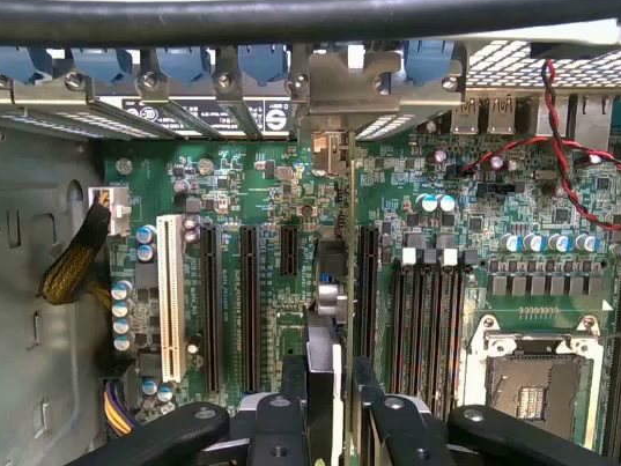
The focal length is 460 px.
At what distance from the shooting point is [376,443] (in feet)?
0.333

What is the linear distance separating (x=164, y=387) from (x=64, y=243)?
9.4 centimetres

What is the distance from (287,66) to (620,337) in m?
0.239

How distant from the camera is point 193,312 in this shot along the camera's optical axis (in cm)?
24.0

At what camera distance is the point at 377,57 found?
4.64 inches

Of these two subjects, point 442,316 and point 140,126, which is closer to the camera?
point 140,126

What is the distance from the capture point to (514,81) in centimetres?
19.0

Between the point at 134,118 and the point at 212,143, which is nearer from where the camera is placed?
the point at 134,118

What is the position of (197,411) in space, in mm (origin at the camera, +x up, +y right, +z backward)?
(-41, -26, -103)

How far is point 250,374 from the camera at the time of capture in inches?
9.41

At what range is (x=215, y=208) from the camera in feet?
0.774

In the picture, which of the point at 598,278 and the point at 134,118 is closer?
the point at 134,118

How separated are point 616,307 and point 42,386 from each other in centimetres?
29.1

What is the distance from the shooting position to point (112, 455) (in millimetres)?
83

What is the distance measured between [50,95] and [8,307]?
0.288 ft

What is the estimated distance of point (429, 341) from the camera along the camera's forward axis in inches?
9.65

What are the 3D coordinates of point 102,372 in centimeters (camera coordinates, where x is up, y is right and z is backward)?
(-7.6, -11.3, -23.9)

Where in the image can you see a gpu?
(323, 367)
